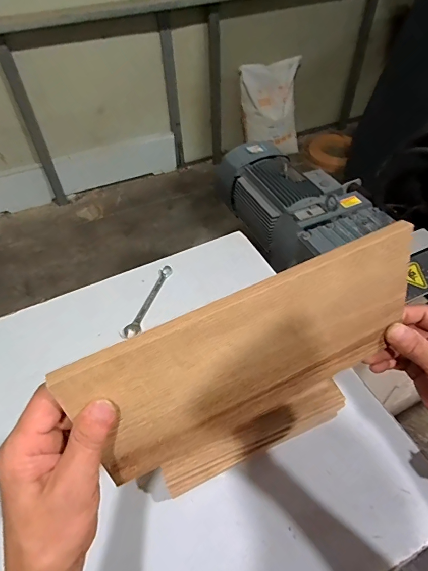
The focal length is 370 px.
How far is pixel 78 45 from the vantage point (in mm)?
2162

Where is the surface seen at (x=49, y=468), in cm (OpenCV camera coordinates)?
(-10.9, 12.1, 24.7)

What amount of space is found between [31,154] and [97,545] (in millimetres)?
2478

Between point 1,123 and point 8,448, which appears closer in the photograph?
point 8,448

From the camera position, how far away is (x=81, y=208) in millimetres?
2572

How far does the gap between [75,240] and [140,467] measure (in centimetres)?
238.2

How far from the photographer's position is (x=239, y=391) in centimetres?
31.5

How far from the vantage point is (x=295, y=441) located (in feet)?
2.051

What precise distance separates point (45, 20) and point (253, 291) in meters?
2.430

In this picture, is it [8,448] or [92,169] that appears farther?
[92,169]

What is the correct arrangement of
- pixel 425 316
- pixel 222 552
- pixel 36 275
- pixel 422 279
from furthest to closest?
1. pixel 36 275
2. pixel 422 279
3. pixel 222 552
4. pixel 425 316

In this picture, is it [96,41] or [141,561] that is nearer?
[141,561]

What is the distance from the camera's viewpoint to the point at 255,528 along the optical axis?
1.811 ft

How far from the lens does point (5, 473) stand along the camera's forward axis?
0.239 m

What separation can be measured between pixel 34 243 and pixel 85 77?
42.99 inches

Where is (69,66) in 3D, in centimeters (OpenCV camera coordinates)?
(-85.4, -129.3, 221.2)

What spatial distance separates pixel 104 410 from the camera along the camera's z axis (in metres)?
0.257

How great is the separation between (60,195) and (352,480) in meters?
2.633

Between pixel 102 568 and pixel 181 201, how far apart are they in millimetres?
2314

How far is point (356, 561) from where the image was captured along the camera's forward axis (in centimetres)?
52.3

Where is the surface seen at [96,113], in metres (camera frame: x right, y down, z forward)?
(-0.773, -1.123, 2.454)

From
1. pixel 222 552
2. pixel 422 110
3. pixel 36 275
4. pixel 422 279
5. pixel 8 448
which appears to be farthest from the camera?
pixel 36 275

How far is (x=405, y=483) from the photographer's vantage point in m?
0.586
